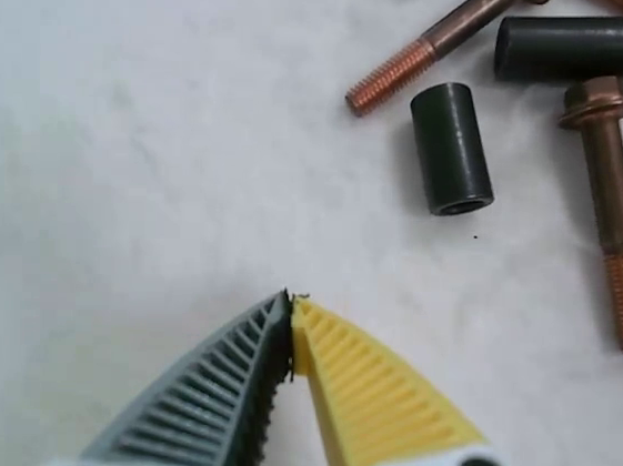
Which is farther from the spot the photo was taken from, the spot at pixel (128, 84) or the loose sleeve @ (452, 149)?

The spot at pixel (128, 84).

Guess how far the bolt @ (613, 222) is from the lens. (Unit: meters)

~0.134 m.

Of the spot at pixel (285, 446) and the spot at pixel (214, 415), which has the smaller depth?

The spot at pixel (214, 415).

From where this photo was taken, how far away is the spot at pixel (315, 182)? (Unit: meters)

~0.161 m.

is the spot at pixel (31, 231) nearer to camera compared to the spot at pixel (522, 178)

No.

What's the z-distance of the spot at pixel (531, 171) from the camera? (Unit: meters)

~0.149 m.

Could you work out the distance between the spot at pixel (315, 182) and the loose sleeve @ (452, 149)? (Unit: meters)

~0.044 m.

